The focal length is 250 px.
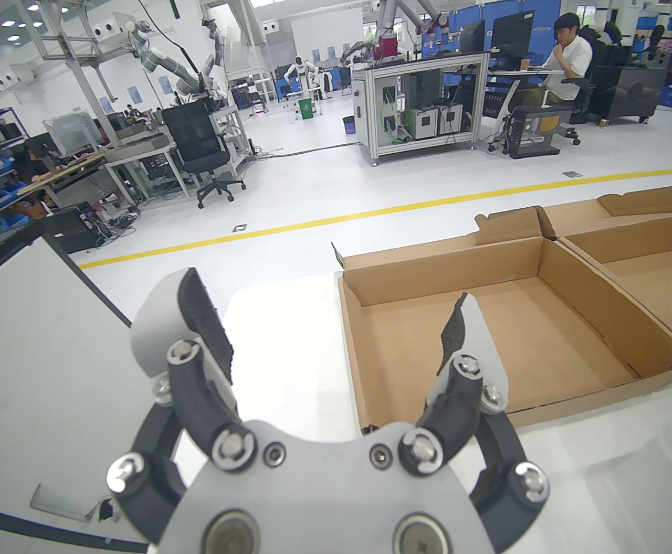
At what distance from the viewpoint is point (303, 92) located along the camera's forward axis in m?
5.68

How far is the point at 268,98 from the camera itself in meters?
5.82

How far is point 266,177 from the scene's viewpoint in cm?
323.6

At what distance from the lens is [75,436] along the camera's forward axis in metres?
0.37

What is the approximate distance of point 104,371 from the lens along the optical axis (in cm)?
45.5

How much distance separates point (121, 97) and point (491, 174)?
517.3 centimetres

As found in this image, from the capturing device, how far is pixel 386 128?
2809 millimetres

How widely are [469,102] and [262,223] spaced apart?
8.907 feet

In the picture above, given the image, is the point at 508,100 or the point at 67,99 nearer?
the point at 508,100

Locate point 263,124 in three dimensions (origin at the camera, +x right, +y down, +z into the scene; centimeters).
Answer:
(-141.5, -345.1, 543.5)

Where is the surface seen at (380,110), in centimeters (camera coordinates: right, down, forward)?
(57.5, -184.4, 266.5)

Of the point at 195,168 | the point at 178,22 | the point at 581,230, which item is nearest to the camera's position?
the point at 581,230

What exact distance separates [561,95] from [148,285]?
4.33 metres

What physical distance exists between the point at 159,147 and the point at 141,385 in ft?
11.31

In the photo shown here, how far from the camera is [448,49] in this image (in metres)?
2.73

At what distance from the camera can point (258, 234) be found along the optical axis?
7.038 feet

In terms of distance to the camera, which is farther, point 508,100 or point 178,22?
point 178,22

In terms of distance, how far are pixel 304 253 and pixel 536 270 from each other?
153.4 cm

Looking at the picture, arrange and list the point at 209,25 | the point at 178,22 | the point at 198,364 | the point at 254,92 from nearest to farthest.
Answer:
the point at 198,364
the point at 209,25
the point at 178,22
the point at 254,92

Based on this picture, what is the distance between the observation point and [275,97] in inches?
230.31

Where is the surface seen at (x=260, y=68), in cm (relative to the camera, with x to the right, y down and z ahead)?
(-150.5, -476.5, 543.0)

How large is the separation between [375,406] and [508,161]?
307.5cm

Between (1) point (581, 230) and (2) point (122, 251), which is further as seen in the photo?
(2) point (122, 251)
